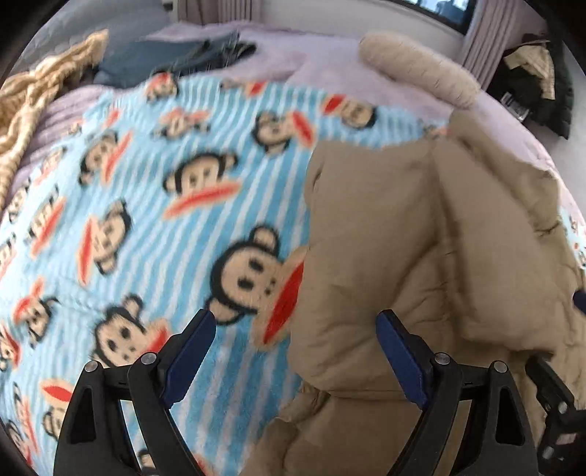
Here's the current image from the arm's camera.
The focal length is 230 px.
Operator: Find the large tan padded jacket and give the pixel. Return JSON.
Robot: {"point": [421, 238]}
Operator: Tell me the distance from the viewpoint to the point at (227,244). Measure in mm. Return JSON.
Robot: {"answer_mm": 158}
